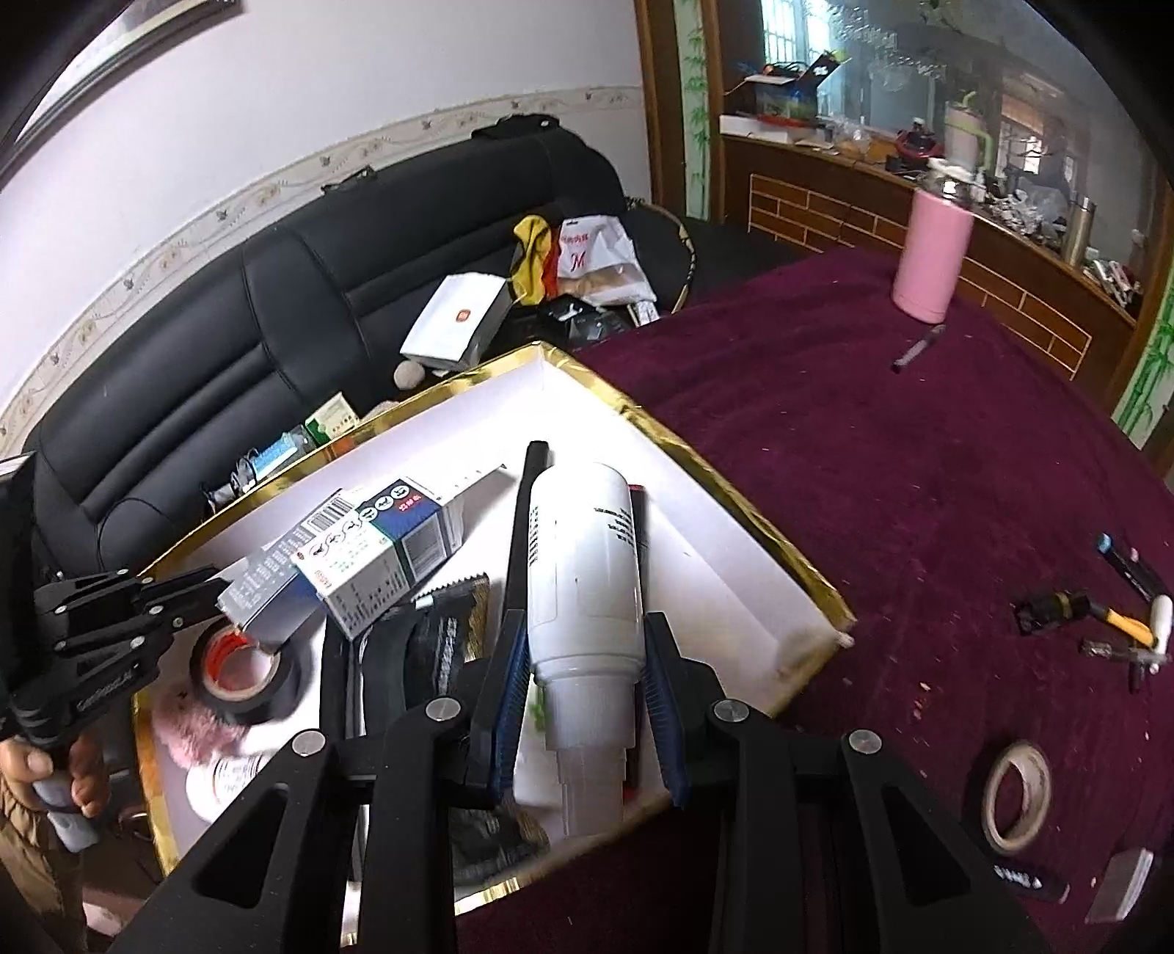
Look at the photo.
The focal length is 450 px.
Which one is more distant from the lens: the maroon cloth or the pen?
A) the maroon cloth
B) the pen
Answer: B
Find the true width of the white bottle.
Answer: 27mm
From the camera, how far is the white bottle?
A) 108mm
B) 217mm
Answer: A
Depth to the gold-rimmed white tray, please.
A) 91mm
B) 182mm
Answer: B
